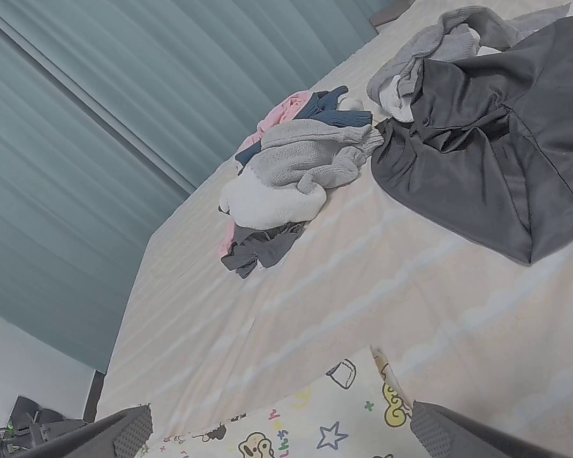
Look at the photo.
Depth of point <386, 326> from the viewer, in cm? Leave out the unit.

22.4

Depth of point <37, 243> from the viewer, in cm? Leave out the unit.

129.3

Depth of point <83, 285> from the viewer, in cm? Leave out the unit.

150.8

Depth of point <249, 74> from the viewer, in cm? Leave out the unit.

130.3

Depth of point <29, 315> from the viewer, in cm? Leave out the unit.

139.7

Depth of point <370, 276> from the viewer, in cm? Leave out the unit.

27.5

